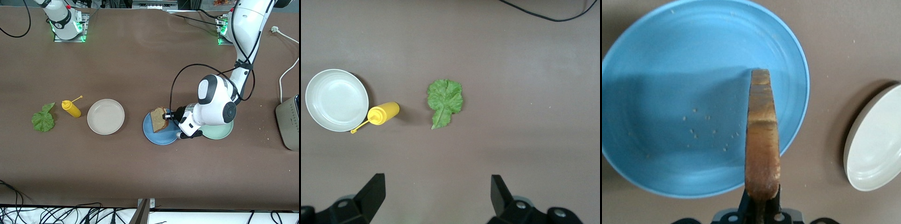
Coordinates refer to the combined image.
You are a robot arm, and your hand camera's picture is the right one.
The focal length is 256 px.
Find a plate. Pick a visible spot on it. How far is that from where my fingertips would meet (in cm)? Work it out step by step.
Where the fingertips would meet: at (761, 198), depth ≈ 16.4 cm
Plate: at (664, 73), depth ≈ 21.7 cm
Ahead = object depth - fingertip depth = 21.7 - 16.4 = 5.3 cm
Right of the fingertips ≈ -8.6 cm
Down from the fingertips ≈ -8.6 cm
Distance = √(ahead² + right² + down²) = √(5.3² + (-8.6)² + (-8.6)²) = 13.3 cm
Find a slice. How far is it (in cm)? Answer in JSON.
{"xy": [763, 144], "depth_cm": 12.4}
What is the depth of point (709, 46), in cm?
22.9
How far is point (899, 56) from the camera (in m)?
0.40
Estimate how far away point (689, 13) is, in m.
0.20
